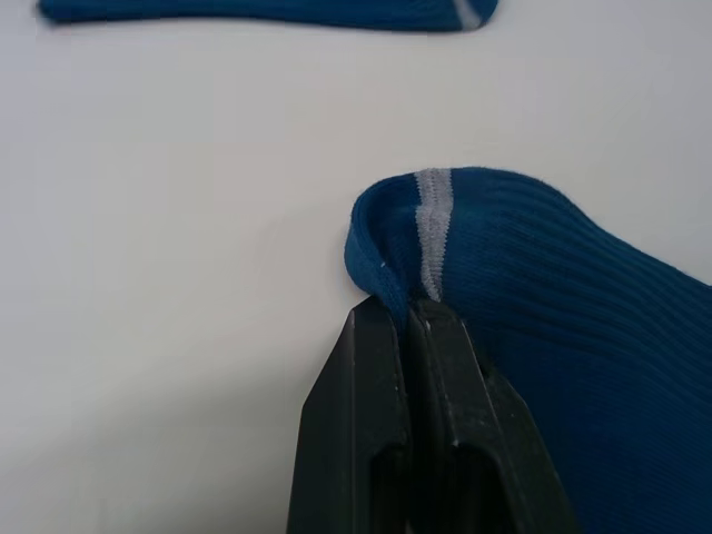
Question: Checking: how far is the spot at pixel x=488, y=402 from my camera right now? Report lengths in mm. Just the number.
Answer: 63

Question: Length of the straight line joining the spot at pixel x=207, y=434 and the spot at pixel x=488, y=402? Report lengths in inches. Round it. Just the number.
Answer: 2

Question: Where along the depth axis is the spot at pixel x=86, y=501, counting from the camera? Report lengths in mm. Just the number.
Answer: 82

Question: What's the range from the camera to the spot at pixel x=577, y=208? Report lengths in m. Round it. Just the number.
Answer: 0.11

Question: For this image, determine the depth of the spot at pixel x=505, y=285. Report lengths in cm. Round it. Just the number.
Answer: 10

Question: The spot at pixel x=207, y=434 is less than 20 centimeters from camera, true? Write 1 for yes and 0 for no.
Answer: 1

